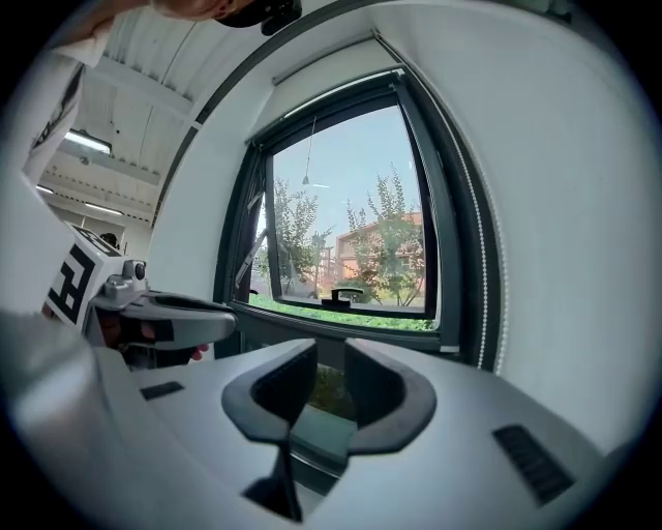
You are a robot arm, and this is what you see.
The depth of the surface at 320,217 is 0.60 m.
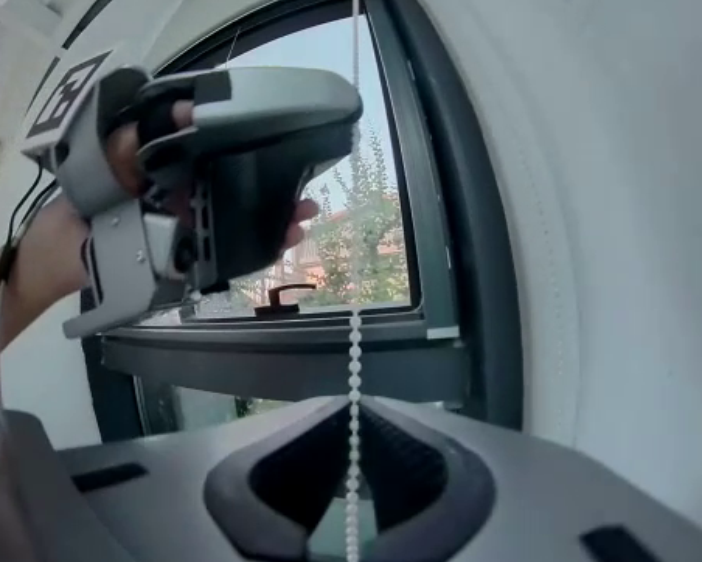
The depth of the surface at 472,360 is 0.21 m.
